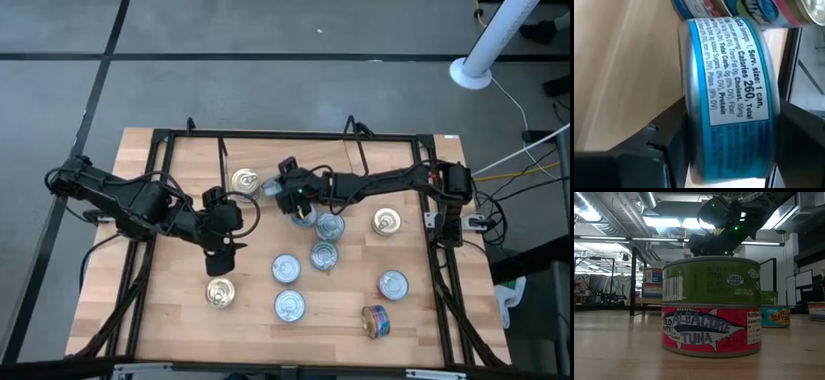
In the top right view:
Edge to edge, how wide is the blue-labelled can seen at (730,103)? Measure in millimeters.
35 mm
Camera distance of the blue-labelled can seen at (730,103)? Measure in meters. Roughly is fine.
0.08 m
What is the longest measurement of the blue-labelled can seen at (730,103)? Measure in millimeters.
70 mm
